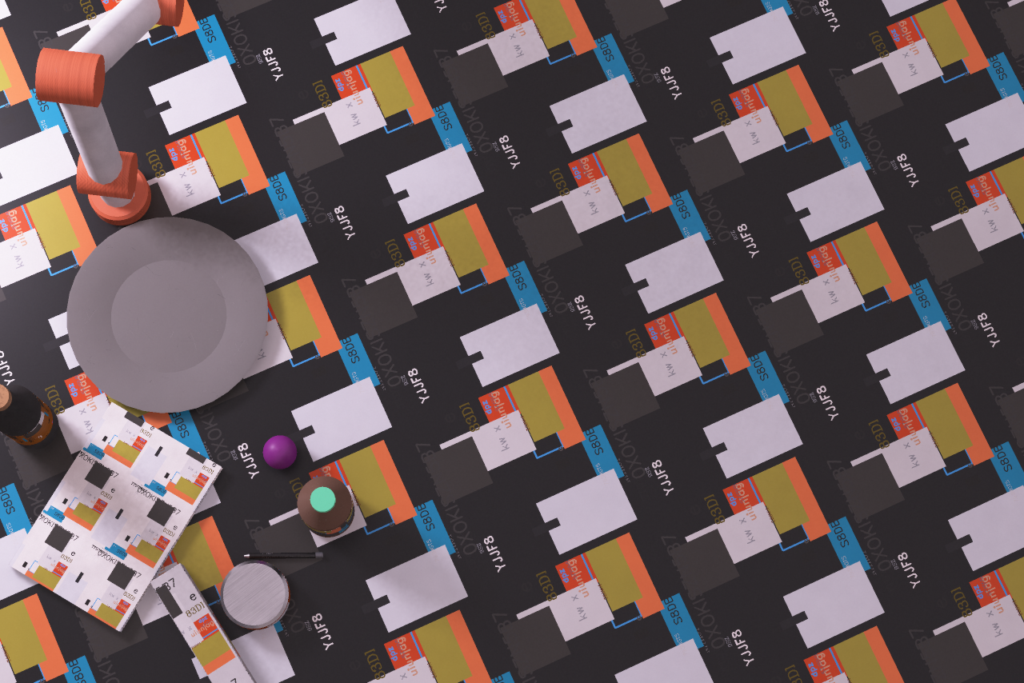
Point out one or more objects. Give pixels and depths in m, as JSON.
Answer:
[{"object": "plate", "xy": [167, 314], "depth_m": 2.558}, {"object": "pen", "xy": [284, 555], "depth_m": 2.501}]

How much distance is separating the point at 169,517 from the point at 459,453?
375mm

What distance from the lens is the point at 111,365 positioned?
8.318 ft

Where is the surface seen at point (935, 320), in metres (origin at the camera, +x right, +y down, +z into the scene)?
(0.555, -0.028, 2.600)

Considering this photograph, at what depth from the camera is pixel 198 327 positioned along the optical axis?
2556 mm

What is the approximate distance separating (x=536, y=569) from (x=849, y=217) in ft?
2.04

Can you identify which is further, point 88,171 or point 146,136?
point 146,136

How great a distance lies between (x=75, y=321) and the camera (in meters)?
2.54

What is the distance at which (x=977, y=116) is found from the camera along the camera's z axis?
104.58 inches

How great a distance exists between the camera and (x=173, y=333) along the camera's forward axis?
8.376ft

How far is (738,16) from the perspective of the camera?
2670 mm

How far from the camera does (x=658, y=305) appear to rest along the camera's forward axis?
259.0 cm

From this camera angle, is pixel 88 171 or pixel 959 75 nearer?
pixel 88 171

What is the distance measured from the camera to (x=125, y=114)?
8.565ft

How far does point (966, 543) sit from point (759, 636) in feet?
0.97

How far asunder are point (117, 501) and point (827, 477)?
0.91 m

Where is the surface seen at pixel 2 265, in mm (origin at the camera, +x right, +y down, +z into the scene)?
(-659, -98, 2566)
